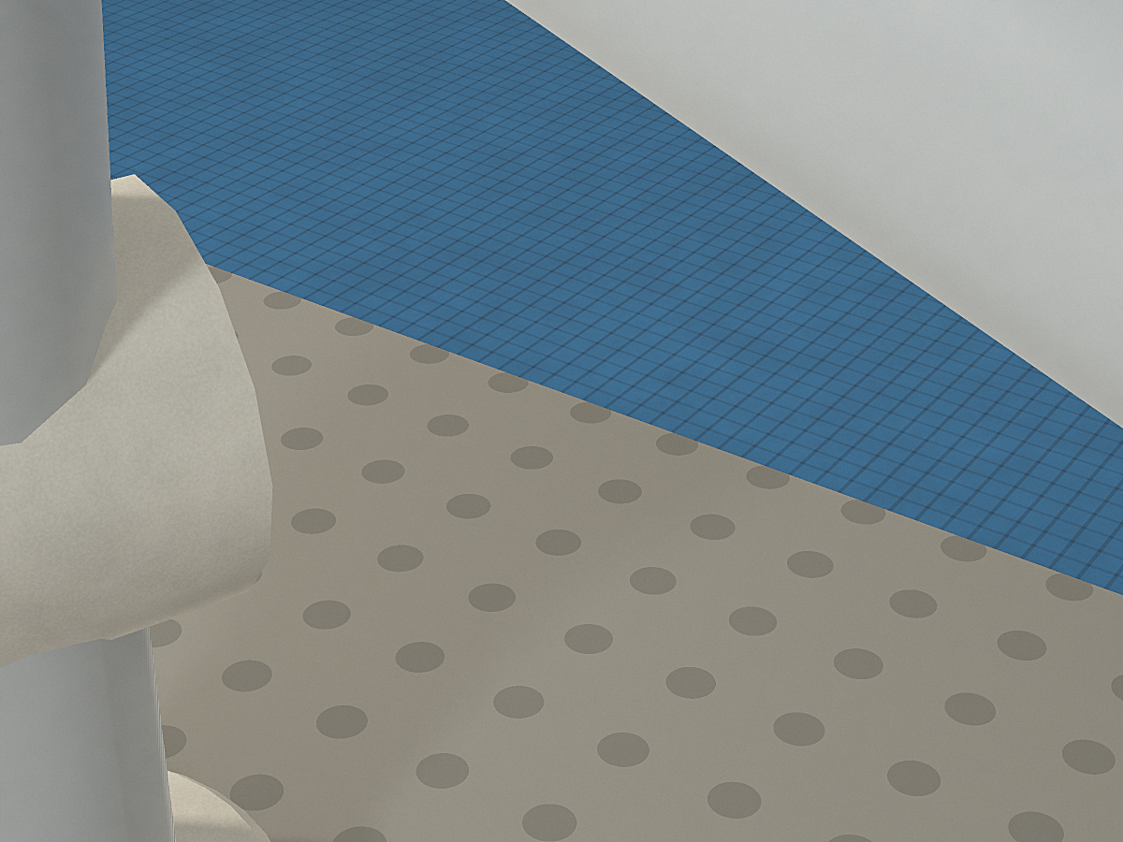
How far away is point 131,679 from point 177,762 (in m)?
0.165

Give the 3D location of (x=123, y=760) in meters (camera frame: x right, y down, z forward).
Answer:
(-0.102, 0.079, 0.481)

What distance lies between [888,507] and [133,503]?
1619mm

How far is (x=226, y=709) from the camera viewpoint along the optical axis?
658 mm

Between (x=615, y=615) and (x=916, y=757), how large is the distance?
4.60 inches

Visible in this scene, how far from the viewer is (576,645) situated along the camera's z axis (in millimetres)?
687

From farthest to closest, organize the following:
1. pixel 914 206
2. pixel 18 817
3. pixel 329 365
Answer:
pixel 329 365 > pixel 18 817 > pixel 914 206

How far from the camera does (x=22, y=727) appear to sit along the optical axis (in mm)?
454

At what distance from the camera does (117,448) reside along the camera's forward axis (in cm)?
42.5

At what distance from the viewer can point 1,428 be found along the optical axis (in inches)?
16.15

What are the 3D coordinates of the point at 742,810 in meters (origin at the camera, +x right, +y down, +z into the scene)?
(0.054, 0.117, 0.619)

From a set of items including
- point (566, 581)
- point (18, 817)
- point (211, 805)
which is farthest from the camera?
point (566, 581)

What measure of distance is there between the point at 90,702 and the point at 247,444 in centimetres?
7.4

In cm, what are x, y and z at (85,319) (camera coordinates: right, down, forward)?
(-9.6, -2.0, 41.4)

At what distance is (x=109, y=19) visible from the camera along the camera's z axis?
3090 millimetres

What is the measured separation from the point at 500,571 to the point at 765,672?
0.104m

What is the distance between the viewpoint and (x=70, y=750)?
18.32 inches

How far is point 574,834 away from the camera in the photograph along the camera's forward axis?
61.0cm

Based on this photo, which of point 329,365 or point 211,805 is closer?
point 211,805

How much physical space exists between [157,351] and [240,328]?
44.1 cm

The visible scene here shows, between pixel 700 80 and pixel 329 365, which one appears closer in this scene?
pixel 700 80

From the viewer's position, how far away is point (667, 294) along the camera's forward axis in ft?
7.751

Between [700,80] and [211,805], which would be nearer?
[700,80]
